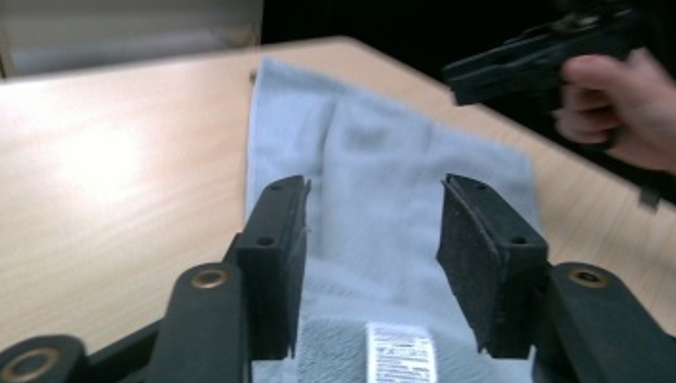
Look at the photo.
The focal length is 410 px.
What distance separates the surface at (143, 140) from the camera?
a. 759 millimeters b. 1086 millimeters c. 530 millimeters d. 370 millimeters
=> d
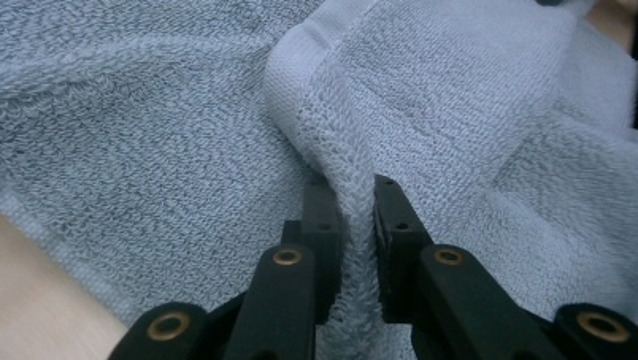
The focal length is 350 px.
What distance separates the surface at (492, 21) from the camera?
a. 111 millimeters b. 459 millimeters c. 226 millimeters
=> c
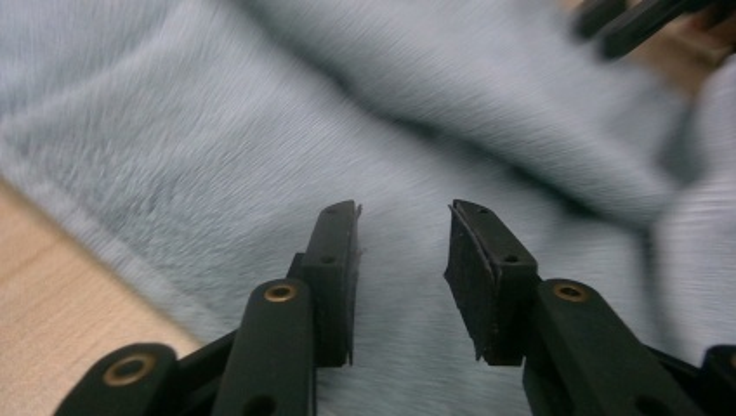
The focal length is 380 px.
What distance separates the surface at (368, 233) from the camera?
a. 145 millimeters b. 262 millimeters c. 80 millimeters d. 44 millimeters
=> a
